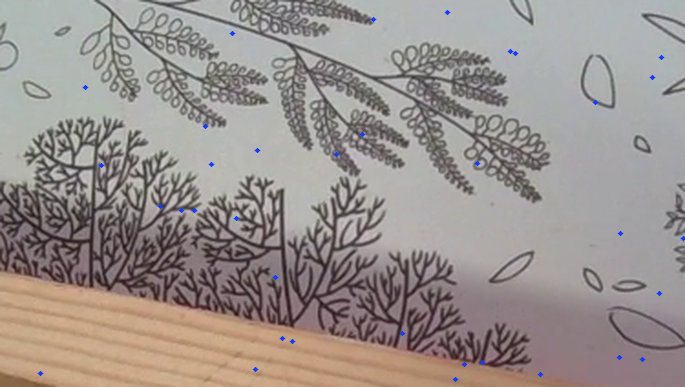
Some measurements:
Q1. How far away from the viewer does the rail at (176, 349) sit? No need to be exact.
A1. 11 centimeters

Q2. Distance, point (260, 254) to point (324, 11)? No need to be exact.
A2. 4 centimeters

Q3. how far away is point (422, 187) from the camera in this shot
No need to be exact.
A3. 12 centimeters

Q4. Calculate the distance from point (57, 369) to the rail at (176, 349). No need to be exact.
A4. 2 centimeters

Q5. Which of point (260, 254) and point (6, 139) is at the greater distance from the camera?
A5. point (6, 139)

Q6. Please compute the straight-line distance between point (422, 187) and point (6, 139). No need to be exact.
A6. 8 centimeters

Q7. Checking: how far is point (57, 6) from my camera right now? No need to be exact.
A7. 15 centimeters

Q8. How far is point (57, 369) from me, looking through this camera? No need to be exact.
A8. 12 centimeters

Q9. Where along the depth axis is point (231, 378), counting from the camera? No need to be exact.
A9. 11 centimeters

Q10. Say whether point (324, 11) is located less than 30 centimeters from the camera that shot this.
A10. yes

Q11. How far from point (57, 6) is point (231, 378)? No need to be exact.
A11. 8 centimeters

